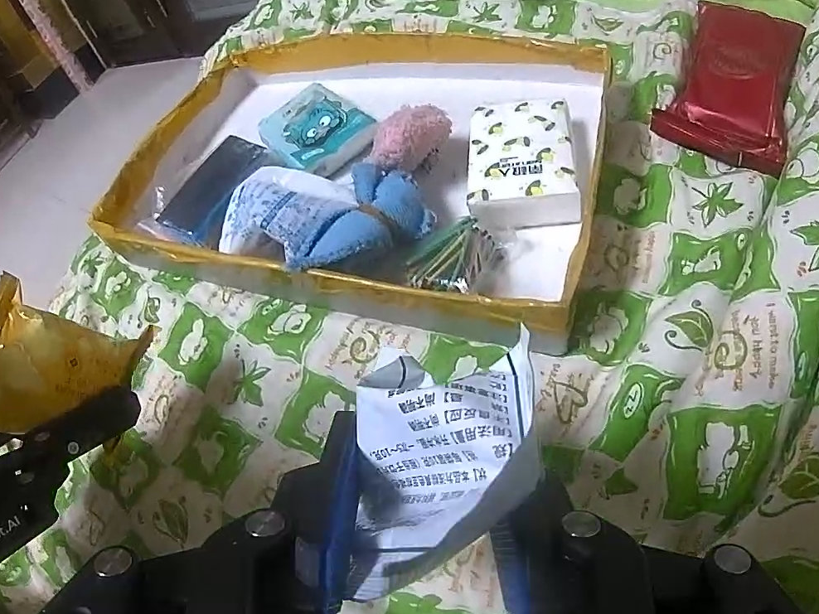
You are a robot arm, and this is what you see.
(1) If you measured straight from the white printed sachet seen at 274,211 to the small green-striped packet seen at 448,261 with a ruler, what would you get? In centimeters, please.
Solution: 9.4 centimeters.
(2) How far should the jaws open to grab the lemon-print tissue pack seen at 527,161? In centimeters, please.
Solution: 5.3 centimeters.
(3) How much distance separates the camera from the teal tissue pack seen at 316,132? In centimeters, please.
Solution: 30.6 centimeters.
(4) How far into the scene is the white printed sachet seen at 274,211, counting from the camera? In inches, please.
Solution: 9.9 inches.
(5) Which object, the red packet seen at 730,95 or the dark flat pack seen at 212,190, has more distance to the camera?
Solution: The dark flat pack.
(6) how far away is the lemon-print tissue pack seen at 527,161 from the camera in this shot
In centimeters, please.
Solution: 23.5 centimeters.
